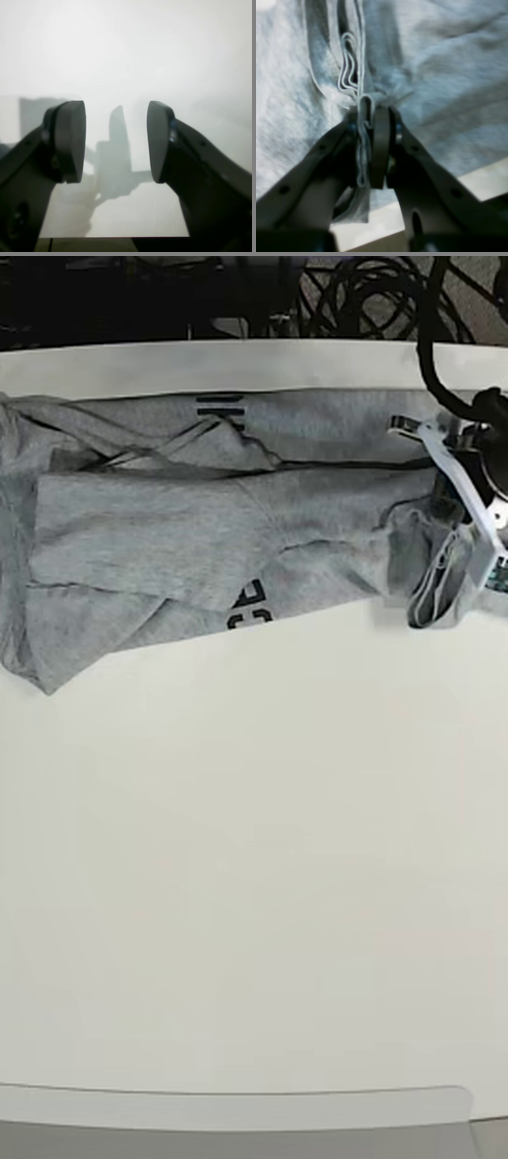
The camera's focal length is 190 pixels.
Would you say pixel 467,130 is behind pixel 259,134, depth-wise, from the camera's view?
yes
What distance separates pixel 306,173 from pixel 443,113, in inches? Just the number.
5.0
Is pixel 463,79 nearer than 4.5 inches to the camera or not?
no
What is the true 3D distance from pixel 467,130 to pixel 486,140, in inches? Just the number.
0.8
Distance of pixel 259,134 relative to pixel 463,79, in inches? Just the number.
6.8
